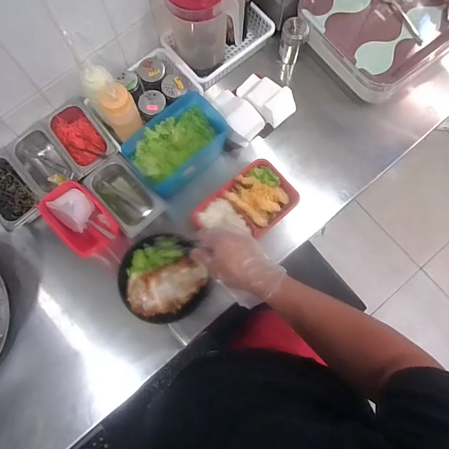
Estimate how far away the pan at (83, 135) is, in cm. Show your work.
Edges: (60, 107), (100, 163)
True size: about 16.4 cm
Size in the image = sqrt((100 - 60)^2 + (163 - 107)^2) = 69 px
Focal length: about 350 px
Distance = focal length * true size / size in the image = 350 * 16.4 / 69 = 83.2 cm
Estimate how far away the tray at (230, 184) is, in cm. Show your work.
Edges: (197, 227), (272, 164)
True size: about 22.3 cm
Size in the image = sqrt((272 - 197)^2 + (227 - 164)^2) = 98 px
Distance = focal length * true size / size in the image = 350 * 22.3 / 98 = 79.6 cm
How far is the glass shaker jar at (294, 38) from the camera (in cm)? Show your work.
Edges: (300, 17), (282, 63)
True size: about 12.5 cm
Size in the image = sqrt((300 - 282)^2 + (63 - 17)^2) = 49 px
Distance = focal length * true size / size in the image = 350 * 12.5 / 49 = 89.3 cm
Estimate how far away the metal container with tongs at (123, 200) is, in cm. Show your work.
Edges: (96, 166), (149, 224)
True size: about 17.9 cm
Size in the image = sqrt((149 - 96)^2 + (224 - 166)^2) = 79 px
Distance = focal length * true size / size in the image = 350 * 17.9 / 79 = 79.3 cm
